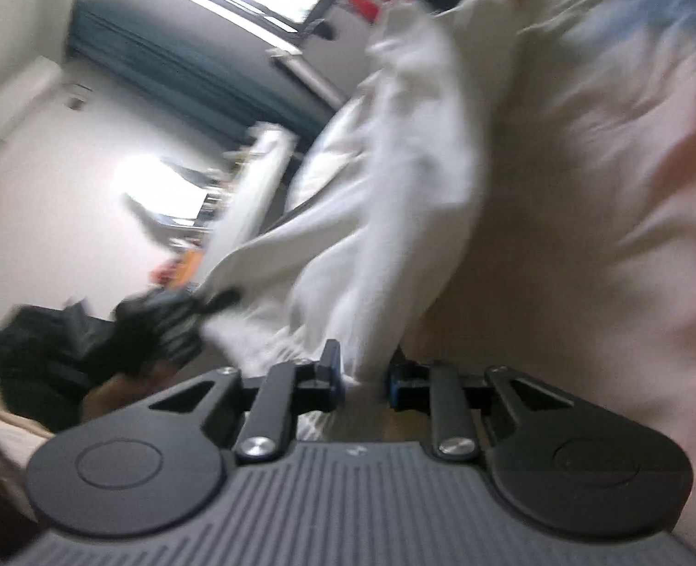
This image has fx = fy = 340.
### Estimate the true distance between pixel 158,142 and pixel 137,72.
Around 0.53m, point to point.

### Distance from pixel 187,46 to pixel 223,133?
It comes to 0.65m.

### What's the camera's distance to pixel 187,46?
Estimated at 1.48m.

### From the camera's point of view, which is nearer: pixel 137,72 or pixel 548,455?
It's pixel 548,455.

